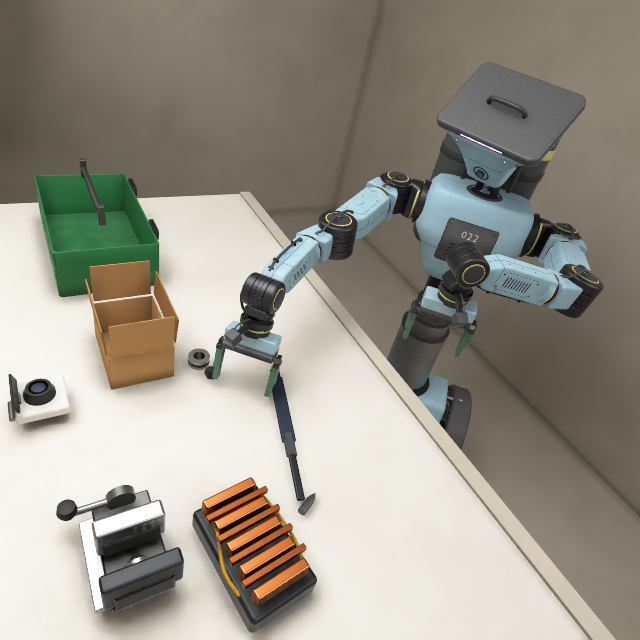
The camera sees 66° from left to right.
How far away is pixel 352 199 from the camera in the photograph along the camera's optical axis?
4.235 ft

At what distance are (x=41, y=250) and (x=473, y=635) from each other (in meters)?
1.326

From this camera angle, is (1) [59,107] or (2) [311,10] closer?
(1) [59,107]

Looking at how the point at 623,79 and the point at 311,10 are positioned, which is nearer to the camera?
the point at 623,79

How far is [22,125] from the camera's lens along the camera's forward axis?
2377 mm

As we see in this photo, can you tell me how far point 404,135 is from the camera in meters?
2.847

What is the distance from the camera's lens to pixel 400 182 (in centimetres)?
137.3

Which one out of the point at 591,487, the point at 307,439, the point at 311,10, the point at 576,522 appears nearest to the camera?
the point at 307,439

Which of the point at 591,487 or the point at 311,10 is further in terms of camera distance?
the point at 311,10

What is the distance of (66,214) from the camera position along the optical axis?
1.476 metres

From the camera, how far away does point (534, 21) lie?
81.03 inches

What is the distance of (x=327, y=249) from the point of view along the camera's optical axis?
1143 millimetres

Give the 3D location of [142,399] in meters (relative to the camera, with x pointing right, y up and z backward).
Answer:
(-0.365, -0.164, -1.019)

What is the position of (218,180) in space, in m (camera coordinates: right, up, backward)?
(-0.626, 0.860, -3.051)

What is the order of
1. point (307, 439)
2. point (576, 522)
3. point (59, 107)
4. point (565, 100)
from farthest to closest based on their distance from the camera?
point (59, 107)
point (576, 522)
point (565, 100)
point (307, 439)

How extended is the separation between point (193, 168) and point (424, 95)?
137.2cm

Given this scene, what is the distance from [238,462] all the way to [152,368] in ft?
0.899

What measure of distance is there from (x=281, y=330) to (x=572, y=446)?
1656mm

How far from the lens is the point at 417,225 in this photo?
140.0cm

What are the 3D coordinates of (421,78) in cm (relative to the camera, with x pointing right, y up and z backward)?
(54.6, 129.9, -266.0)

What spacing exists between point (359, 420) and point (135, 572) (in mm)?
553

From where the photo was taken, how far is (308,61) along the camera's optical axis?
111.98 inches

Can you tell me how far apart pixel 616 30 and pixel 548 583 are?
1.896m
